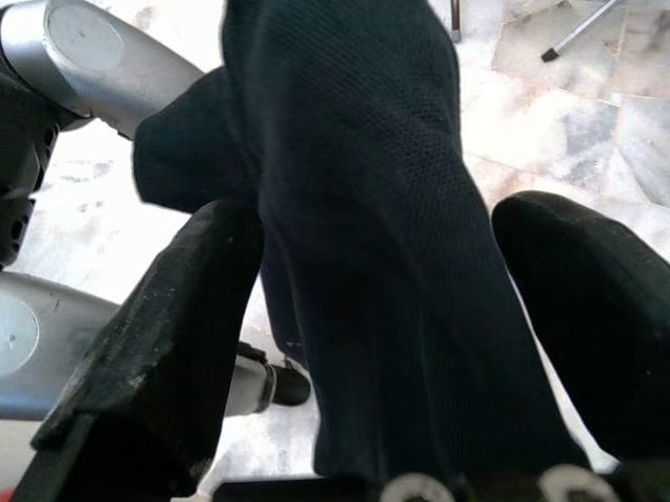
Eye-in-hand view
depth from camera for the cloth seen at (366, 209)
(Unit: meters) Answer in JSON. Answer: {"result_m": 0.081}
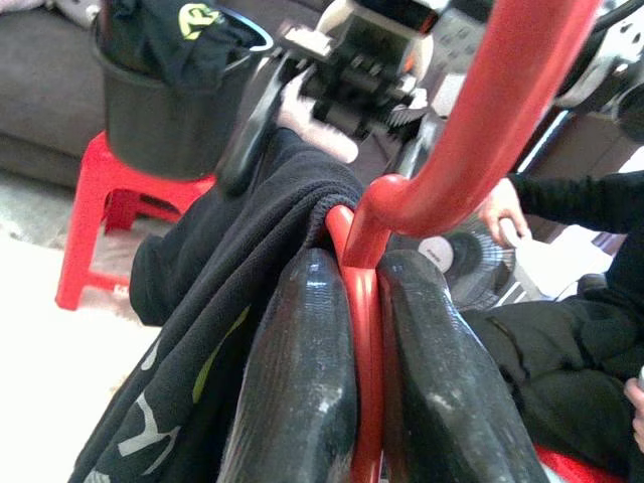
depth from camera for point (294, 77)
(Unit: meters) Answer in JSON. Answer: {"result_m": 0.212}
